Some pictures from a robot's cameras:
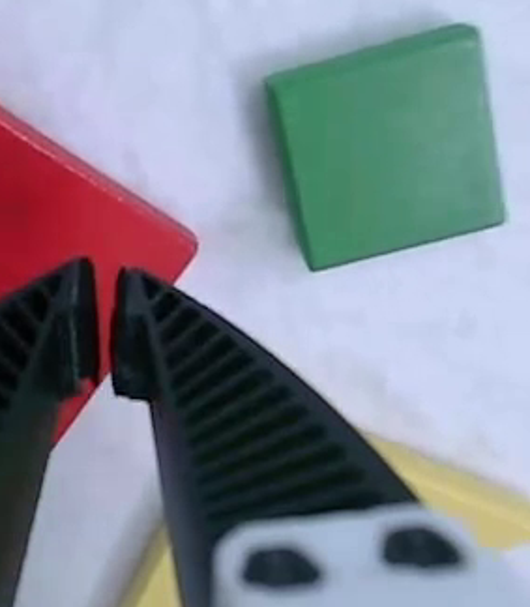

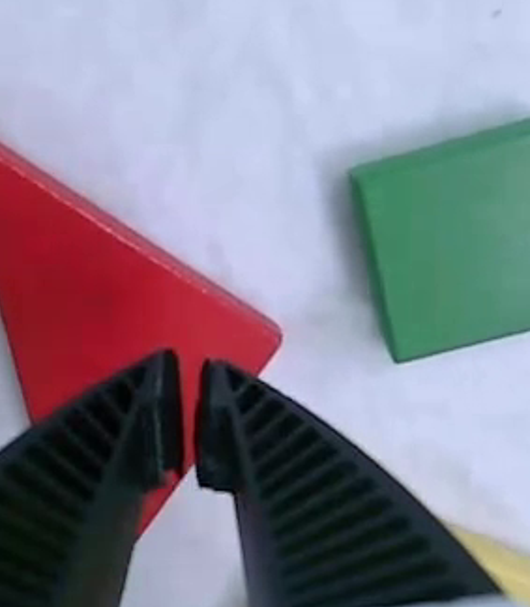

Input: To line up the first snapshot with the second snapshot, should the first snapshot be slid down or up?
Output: down
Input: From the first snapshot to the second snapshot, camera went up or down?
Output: up
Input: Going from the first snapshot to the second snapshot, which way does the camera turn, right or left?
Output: left
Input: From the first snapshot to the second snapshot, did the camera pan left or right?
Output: left
